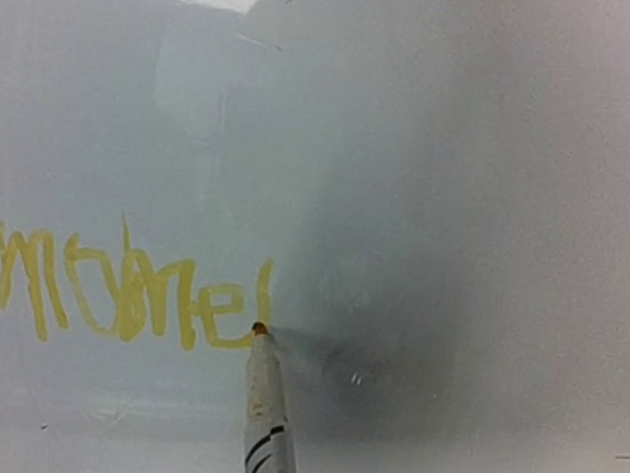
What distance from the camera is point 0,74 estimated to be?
0.113 m

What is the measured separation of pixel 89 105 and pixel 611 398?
0.581 ft

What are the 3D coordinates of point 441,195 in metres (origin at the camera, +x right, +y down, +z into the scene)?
(0.030, -0.010, 0.127)

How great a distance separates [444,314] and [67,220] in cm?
10.2

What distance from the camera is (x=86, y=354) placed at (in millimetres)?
150

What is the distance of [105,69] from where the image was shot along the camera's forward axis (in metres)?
0.114

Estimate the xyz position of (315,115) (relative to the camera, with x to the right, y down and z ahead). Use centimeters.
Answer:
(0.0, -2.7, 11.9)

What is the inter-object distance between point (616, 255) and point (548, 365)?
3.9 centimetres

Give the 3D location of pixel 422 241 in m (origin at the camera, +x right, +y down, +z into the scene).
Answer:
(0.026, 0.001, 0.133)

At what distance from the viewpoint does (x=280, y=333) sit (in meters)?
0.146

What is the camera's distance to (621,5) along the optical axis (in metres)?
0.106

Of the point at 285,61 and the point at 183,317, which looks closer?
the point at 285,61

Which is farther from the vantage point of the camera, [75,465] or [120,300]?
[75,465]

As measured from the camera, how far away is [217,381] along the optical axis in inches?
6.04

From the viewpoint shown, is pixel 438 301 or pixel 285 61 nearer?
pixel 285 61

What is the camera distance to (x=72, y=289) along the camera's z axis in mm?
140

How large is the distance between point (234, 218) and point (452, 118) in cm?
5.6

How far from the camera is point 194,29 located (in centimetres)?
11.0

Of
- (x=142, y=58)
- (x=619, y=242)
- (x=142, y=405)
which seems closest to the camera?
(x=142, y=58)

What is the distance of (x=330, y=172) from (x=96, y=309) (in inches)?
2.95

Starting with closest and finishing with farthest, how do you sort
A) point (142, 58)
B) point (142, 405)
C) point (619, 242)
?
point (142, 58) < point (619, 242) < point (142, 405)

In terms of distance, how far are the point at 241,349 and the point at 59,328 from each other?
54 mm

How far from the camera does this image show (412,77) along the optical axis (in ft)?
0.378
